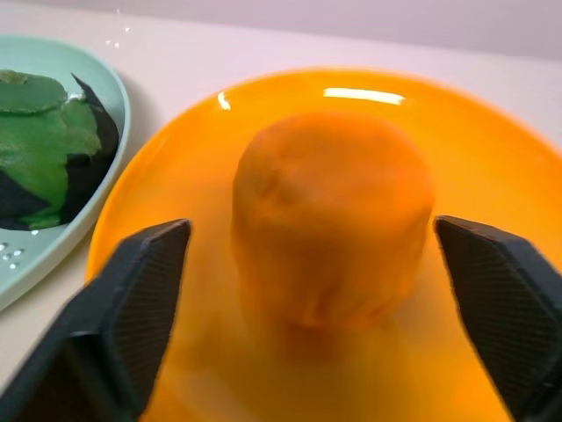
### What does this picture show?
A gripper's two dark fingers are on either side of a rounded orange object on a shiny orange plate, with part of a pale green dish holding green and black items at the left, all on a pale surface.

### Between pixel (517, 334) and pixel (216, 99), which is at greater depth?
pixel (216, 99)

### What's the camera depth reading for the point at pixel (333, 215)?
0.087 metres

### Please compute the straight-line distance between pixel (517, 334) and the point at pixel (333, 215).
0.045 metres

